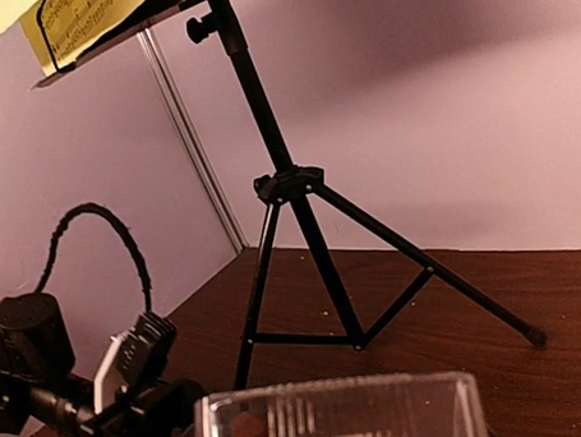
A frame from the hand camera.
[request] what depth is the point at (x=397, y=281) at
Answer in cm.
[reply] 64.8
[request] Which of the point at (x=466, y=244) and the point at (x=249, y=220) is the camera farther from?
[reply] point at (x=249, y=220)
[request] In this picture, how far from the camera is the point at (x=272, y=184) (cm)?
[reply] 43.0
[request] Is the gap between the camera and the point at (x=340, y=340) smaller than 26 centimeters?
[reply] No.
